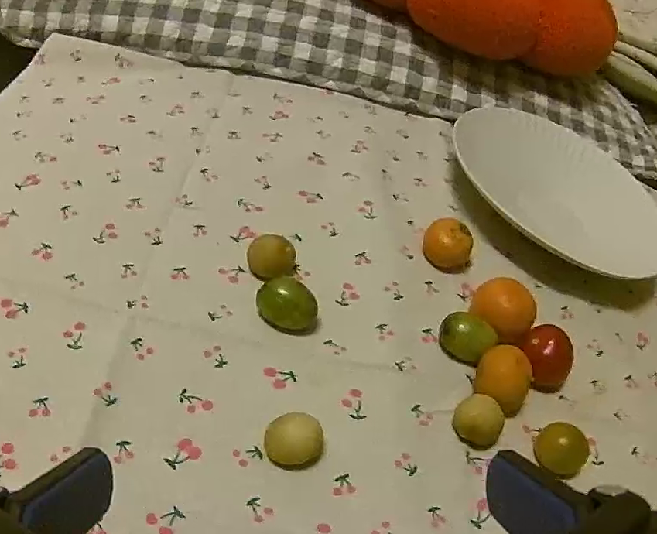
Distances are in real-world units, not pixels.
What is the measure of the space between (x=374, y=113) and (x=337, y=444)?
1.089ft

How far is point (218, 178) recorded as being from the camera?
398 millimetres

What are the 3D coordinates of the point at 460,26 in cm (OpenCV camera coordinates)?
(12.3, -22.4, 49.5)

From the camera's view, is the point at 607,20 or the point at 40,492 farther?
the point at 607,20

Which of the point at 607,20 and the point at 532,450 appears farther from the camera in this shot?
the point at 607,20

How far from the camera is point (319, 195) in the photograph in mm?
412

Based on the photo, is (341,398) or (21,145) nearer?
(341,398)

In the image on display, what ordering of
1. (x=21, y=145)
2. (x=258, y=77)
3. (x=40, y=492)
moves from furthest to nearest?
(x=258, y=77) → (x=21, y=145) → (x=40, y=492)

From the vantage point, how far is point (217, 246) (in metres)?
0.35

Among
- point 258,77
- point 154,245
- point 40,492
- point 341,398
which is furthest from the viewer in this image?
point 258,77

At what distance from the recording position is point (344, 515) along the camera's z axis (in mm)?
248

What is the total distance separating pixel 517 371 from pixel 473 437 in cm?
4.4

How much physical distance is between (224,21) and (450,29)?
208 mm

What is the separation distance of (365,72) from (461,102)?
0.10 metres

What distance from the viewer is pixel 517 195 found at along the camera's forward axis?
0.47 metres

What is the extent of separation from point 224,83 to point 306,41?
8.7 centimetres

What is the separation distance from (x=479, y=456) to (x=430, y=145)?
29.5cm

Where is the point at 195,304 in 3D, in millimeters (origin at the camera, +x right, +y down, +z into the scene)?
(-74, 20, 315)

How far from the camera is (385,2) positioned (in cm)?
52.9

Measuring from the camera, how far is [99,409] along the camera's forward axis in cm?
25.5

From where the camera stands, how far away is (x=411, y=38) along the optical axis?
21.12 inches

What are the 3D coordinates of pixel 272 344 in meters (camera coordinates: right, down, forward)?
(-0.030, 0.041, 0.310)

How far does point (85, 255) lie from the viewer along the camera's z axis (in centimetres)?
32.0
